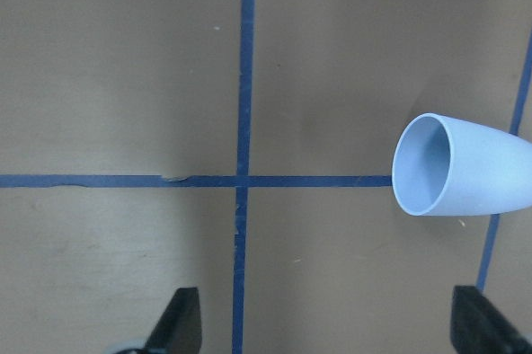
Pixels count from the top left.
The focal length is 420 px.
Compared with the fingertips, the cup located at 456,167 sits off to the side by 3.8 inches right.
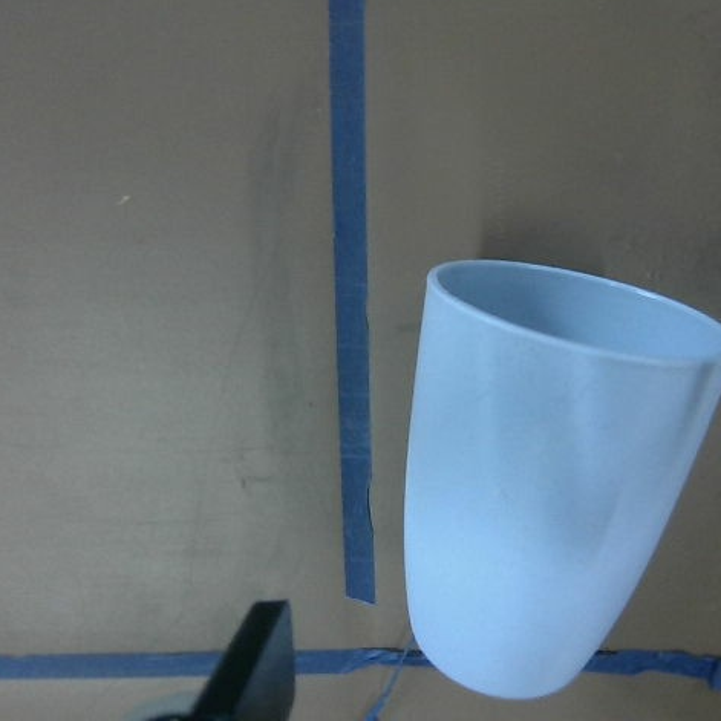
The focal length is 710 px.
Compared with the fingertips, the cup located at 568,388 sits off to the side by 0.5 inches right.
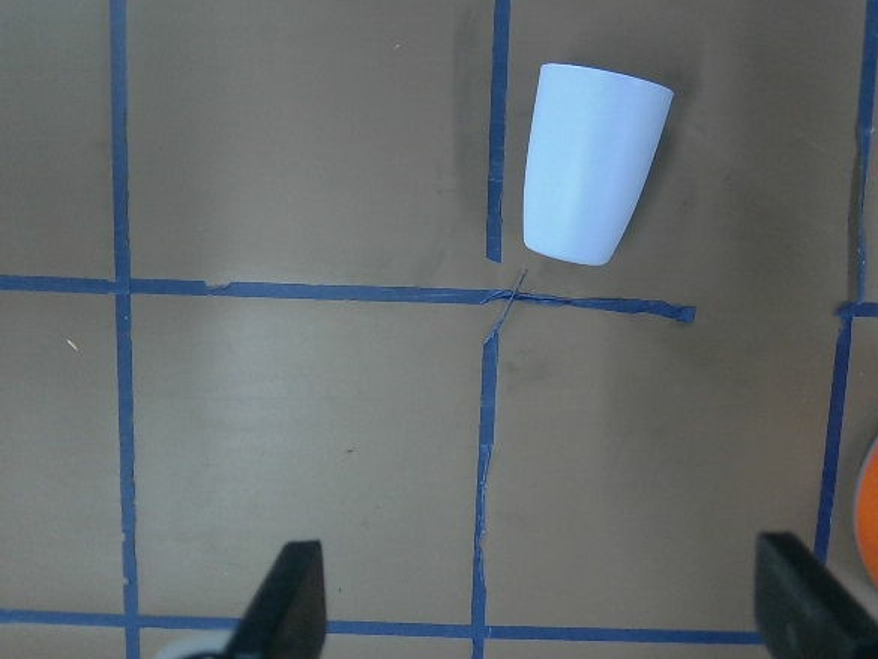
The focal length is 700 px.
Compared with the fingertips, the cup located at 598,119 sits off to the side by 1.9 inches right.
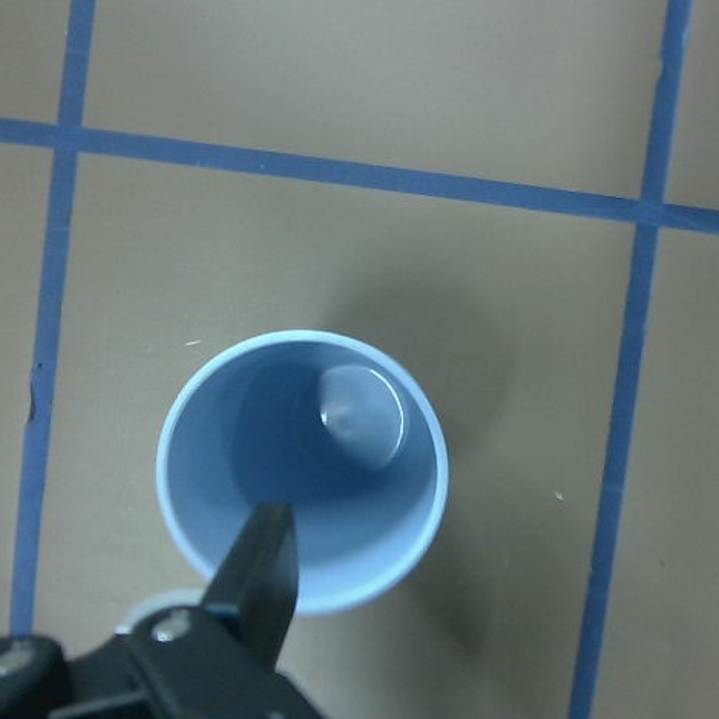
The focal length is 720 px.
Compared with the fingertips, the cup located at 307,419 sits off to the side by 3.0 inches left.
